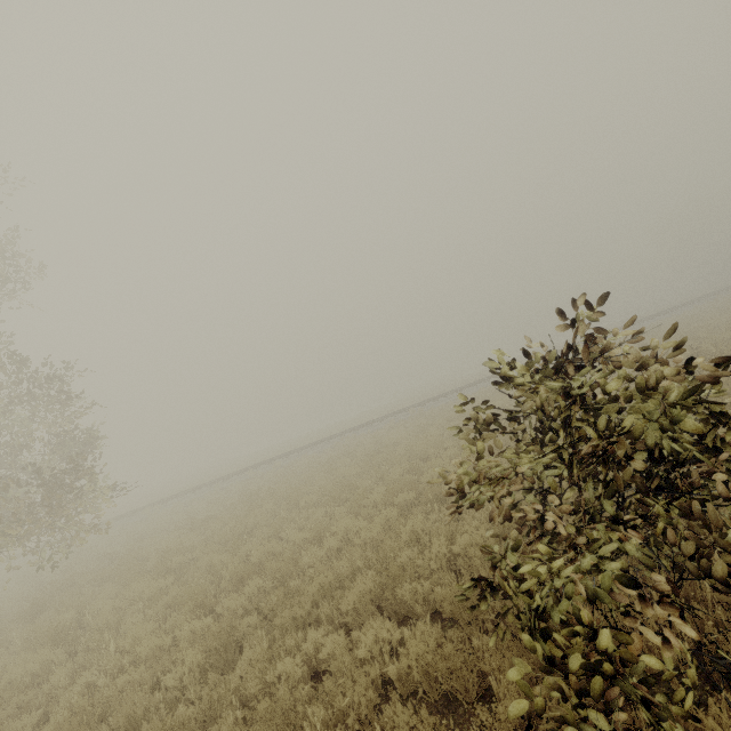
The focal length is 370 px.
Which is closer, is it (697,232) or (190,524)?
(190,524)

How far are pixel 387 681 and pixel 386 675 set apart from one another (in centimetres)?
5

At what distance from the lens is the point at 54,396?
44.7 feet

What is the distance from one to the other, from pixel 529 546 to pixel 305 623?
430 cm

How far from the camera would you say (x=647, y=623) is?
10.4 feet

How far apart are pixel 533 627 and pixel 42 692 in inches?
339

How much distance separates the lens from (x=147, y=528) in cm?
1728

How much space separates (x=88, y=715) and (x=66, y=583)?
10.7 m

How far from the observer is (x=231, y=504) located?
15.9m

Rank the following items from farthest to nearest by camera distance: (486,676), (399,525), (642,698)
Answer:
1. (399,525)
2. (486,676)
3. (642,698)

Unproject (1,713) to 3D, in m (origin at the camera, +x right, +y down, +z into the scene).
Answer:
(-5.43, 5.19, 5.45)

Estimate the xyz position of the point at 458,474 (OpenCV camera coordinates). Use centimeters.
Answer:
(86, 101, 338)

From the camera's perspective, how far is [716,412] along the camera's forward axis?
94.1 inches

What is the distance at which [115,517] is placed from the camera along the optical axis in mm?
26500

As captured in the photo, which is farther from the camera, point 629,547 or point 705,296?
point 705,296

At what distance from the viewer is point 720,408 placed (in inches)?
89.7

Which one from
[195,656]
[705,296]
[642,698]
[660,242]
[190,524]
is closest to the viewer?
[642,698]

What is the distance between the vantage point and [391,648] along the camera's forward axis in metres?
4.61

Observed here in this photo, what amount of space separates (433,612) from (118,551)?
16446 mm

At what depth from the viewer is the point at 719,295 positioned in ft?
94.3

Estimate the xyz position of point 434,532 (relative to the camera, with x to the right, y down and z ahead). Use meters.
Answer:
(1.16, 2.80, 6.11)

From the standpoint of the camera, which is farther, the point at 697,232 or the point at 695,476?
the point at 697,232
